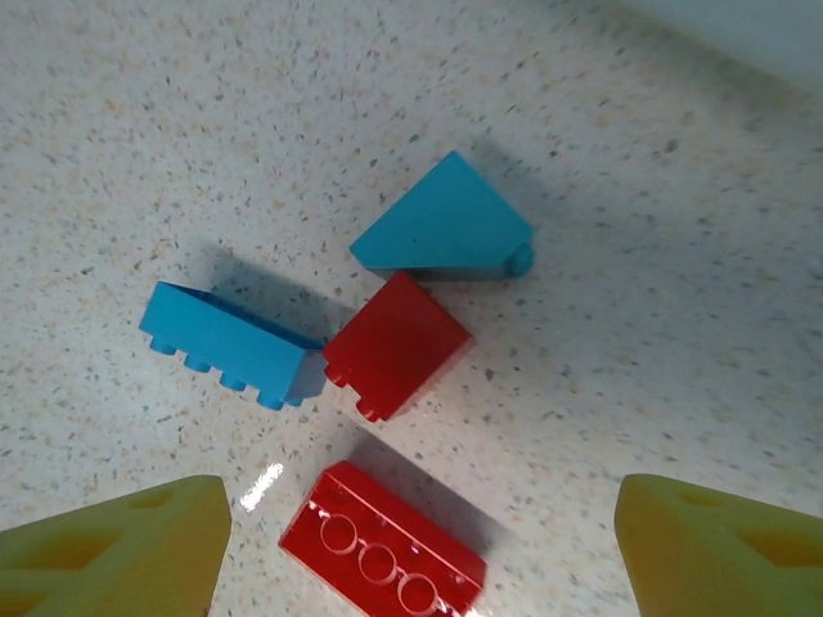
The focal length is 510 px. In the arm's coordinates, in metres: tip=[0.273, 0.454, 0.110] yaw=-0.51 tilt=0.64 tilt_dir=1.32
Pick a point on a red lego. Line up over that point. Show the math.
Red lego: at (401, 341)
Going straight down, the gripper lands at: (469, 446)
Error right in the image ≈ -0.018 m
Error up in the image ≈ 0.036 m
Image right, in the arm's axes = (cos(yaw), sin(yaw)) = (cos(-0.51), sin(-0.51)) = (0.873, -0.488)
Image up, in the arm's axes = (-sin(yaw), cos(yaw)) = (0.488, 0.873)
Move = error right · image right + error up · image up = -0.018 · (0.873, -0.488) + 0.036 · (0.488, 0.873) = (0.002, 0.040) m
Target = tip + move = (0.273, 0.454) + (0.002, 0.040) = (0.275, 0.494) m
Length of the move = √(0.002² + 0.040²) = 0.040 m
Lined up before moving (within 0.02 m)? 0.040 ≥ 0.02, so no
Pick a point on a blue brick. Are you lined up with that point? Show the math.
Blue brick: at (255, 352)
Going straight down, the gripper lands at: (469, 446)
Error right in the image ≈ -0.068 m
Error up in the image ≈ 0.034 m
Image right, in the arm's axes = (cos(yaw), sin(yaw)) = (cos(-0.51), sin(-0.51)) = (0.873, -0.488)
Image up, in the arm's axes = (-sin(yaw), cos(yaw)) = (0.488, 0.873)
Move = error right · image right + error up · image up = -0.068 · (0.873, -0.488) + 0.034 · (0.488, 0.873) = (-0.043, 0.063) m
Target = tip + move = (0.273, 0.454) + (-0.043, 0.063) = (0.230, 0.517) m
Length of the move = √((-0.043)² + 0.063²) = 0.076 m
Lined up (within 0.02 m)? 0.076 ≥ 0.02, so no
